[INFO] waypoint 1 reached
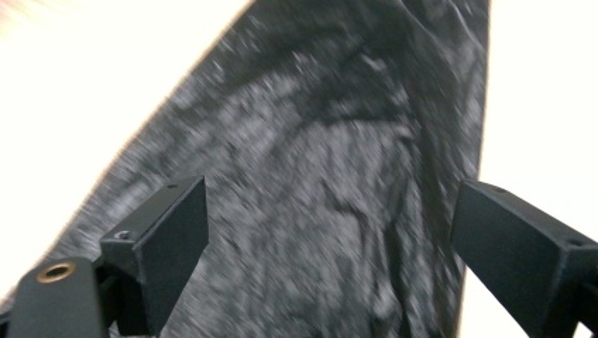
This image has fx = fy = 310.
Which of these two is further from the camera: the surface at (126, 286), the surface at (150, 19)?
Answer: The surface at (150, 19).
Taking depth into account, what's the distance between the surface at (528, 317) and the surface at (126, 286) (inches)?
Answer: 3.5 inches.
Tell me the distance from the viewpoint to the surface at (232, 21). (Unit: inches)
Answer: 10.9 inches.
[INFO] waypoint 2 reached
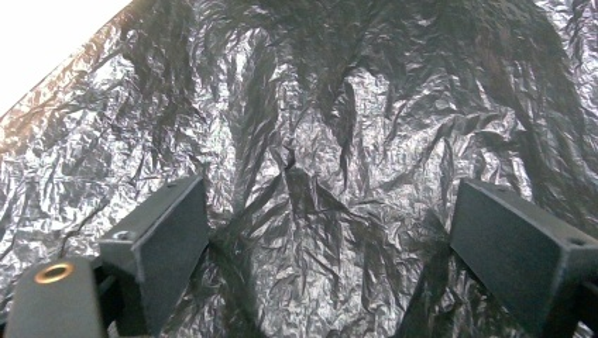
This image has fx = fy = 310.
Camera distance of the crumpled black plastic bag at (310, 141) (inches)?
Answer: 5.5 inches.
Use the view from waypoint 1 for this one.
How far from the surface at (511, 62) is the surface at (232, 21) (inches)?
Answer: 9.4 inches.
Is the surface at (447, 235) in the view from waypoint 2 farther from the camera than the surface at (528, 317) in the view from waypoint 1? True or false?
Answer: True.
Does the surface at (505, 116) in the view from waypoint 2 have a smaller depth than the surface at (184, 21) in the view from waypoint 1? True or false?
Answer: True.
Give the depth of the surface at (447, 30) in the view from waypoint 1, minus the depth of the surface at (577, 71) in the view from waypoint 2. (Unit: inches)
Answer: 5.1 inches.
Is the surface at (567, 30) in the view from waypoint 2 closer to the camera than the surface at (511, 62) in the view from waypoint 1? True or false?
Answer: True.
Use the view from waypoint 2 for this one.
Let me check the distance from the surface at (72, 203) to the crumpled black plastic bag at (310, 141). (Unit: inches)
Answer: 4.2 inches.
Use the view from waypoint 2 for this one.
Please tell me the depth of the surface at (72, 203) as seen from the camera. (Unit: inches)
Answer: 5.2 inches.
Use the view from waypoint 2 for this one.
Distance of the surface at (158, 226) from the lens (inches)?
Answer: 2.7 inches.
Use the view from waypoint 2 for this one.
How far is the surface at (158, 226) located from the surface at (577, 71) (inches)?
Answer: 7.5 inches.
